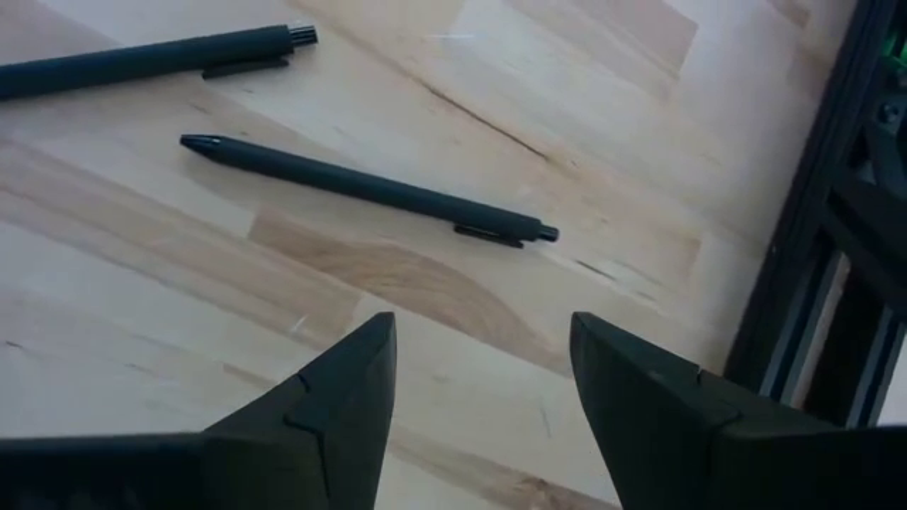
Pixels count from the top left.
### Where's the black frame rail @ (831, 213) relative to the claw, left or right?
right

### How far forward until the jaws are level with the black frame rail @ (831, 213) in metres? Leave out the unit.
0.107

